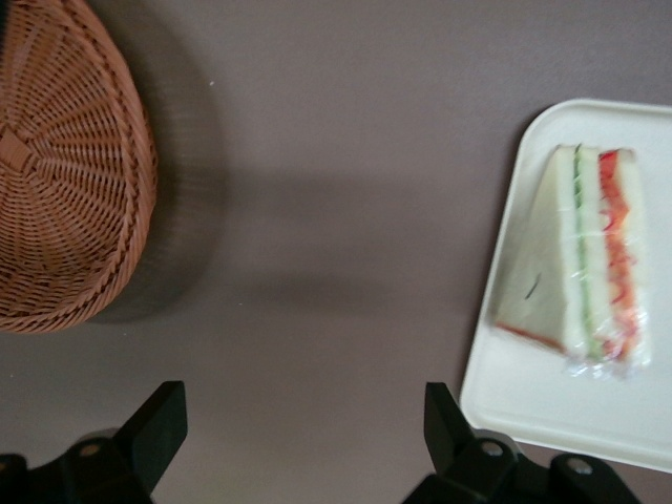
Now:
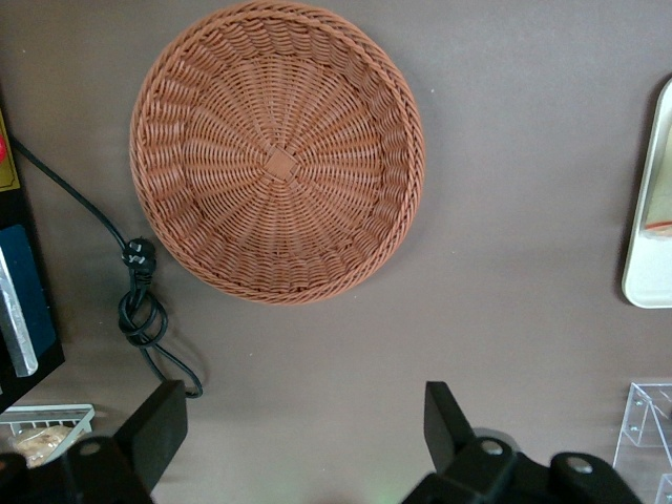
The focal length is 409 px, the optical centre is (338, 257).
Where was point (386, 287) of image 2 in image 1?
[161, 329]
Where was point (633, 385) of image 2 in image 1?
out of view
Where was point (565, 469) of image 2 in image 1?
on the gripper
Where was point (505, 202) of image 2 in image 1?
[305, 251]
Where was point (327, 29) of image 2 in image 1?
out of view
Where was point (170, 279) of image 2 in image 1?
out of view
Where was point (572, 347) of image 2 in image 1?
[396, 458]
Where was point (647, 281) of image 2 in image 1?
[498, 399]
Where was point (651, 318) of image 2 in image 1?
hidden
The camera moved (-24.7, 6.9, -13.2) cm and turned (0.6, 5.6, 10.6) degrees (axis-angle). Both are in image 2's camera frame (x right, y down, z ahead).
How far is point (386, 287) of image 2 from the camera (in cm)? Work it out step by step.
Same point in image 1: (161, 329)
Lens distortion: small
Corrected for the turn = (161, 329) rotated by (-0.6, -5.6, -10.6) degrees = (129, 374)
Disparity in x = 129 - 386 = -257 px
Pixels from centre = 129 - 338 = -209 px
Depth = (focal length * move right - pixels from centre * move ahead) / disparity = (409 * (-24.7) - (-209) * (-13.2)) / (-257) = (-10102.3 - 2758.8) / (-257) = -12861.1 / (-257) = 50.0 cm
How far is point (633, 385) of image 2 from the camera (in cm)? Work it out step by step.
Same point in image 1: out of view, so can't triangulate
Depth ~ 53.1 cm
